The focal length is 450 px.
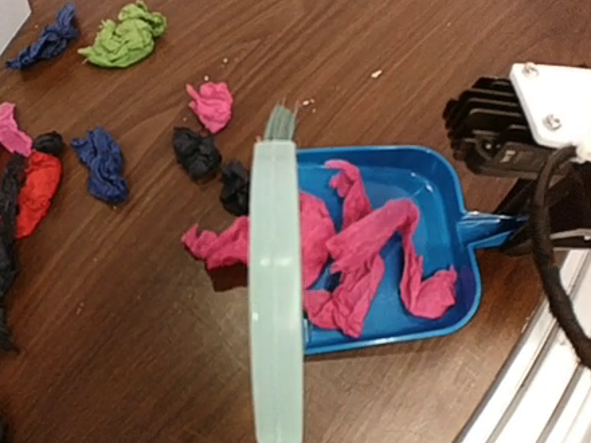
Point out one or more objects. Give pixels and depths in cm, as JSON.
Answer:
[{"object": "green wad", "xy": [121, 38], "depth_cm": 32.2}, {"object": "mint-green hand brush", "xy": [274, 321], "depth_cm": 8.1}, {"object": "blue dustpan", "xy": [445, 193], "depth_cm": 27.1}]

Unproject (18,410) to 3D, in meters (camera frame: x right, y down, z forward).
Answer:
(-0.163, 0.108, 0.214)

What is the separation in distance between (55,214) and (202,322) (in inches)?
4.92

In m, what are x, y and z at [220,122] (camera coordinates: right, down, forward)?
(-0.048, -0.065, 0.291)

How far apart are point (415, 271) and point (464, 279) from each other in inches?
1.13

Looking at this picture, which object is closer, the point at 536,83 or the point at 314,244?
the point at 536,83

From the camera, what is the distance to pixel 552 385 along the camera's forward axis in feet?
0.761

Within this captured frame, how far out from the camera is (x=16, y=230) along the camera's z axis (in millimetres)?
255

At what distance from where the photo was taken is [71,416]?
0.216m

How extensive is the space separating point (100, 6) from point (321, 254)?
30.9 cm

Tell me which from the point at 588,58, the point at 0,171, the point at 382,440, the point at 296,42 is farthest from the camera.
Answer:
the point at 588,58

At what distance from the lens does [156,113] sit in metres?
0.303

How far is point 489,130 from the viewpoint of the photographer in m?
0.156

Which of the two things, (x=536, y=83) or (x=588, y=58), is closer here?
(x=536, y=83)

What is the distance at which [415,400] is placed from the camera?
0.749ft

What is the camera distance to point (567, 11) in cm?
38.8

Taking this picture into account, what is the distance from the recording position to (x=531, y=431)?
0.723 ft

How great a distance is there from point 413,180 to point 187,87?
0.171 metres
